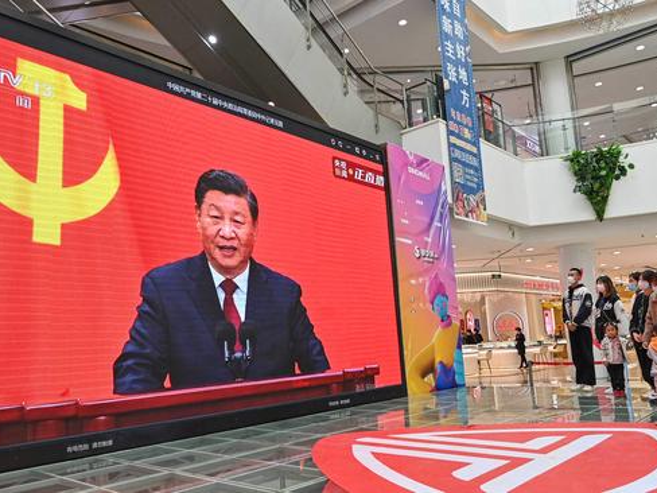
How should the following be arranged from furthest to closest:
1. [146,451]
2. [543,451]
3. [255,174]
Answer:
[255,174] > [146,451] > [543,451]

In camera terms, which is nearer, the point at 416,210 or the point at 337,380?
the point at 337,380

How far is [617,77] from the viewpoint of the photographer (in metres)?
14.1

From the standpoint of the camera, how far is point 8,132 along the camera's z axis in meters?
3.62

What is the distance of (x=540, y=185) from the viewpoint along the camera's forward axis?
10.8 meters

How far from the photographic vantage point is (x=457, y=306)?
7.83 meters

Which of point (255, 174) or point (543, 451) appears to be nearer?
point (543, 451)

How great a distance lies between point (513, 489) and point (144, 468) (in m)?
2.01

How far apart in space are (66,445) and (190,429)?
0.94m

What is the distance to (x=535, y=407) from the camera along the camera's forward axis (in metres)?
5.25

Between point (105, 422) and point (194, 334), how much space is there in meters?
0.94

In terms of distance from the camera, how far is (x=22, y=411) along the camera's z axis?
3403 mm

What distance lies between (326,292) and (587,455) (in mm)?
3029

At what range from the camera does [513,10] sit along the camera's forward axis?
1170 cm

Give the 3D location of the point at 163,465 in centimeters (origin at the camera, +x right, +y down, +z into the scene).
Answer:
(-96, 127, 336)

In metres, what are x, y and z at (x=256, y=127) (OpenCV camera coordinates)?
(-0.66, -1.09, 5.32)

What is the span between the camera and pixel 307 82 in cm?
686

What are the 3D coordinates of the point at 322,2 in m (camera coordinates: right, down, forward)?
(-0.08, -3.16, 7.55)

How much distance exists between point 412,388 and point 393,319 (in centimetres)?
82

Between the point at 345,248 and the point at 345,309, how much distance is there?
63 centimetres

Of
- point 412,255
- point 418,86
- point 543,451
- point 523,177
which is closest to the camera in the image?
point 543,451

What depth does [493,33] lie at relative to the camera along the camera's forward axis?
11.7 meters

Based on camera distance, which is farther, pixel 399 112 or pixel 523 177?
pixel 523 177
